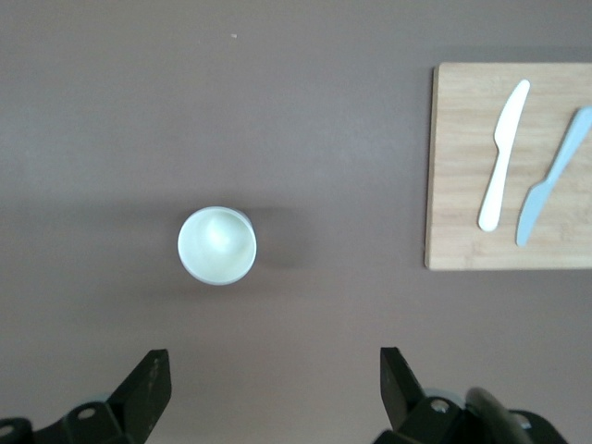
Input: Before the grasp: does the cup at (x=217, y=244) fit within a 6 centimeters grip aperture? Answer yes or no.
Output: no
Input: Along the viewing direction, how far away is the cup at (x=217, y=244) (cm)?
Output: Looks like 38.0 centimeters.
